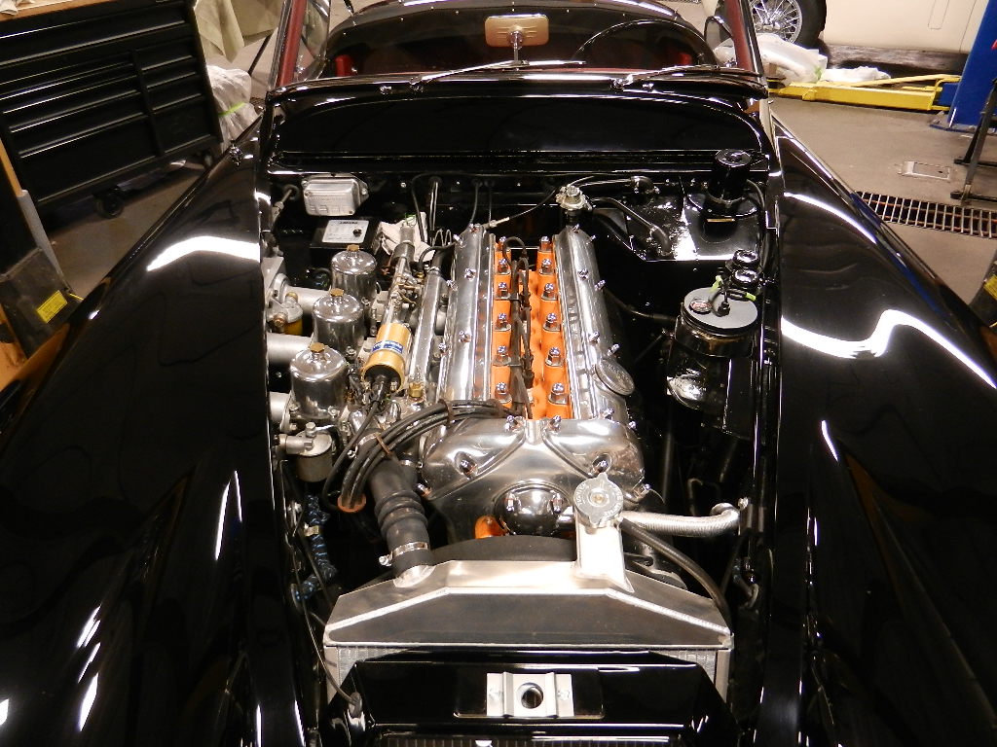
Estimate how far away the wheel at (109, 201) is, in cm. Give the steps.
Opposite edges: (110, 187), (110, 219)
Physical size: about 15.1 cm
Size in the image = 219 - 187 = 32 px
Focal length: about 720 px
Depth = focal length * physical size / size in the image = 720 * 15.1 / 32 = 339.8 cm
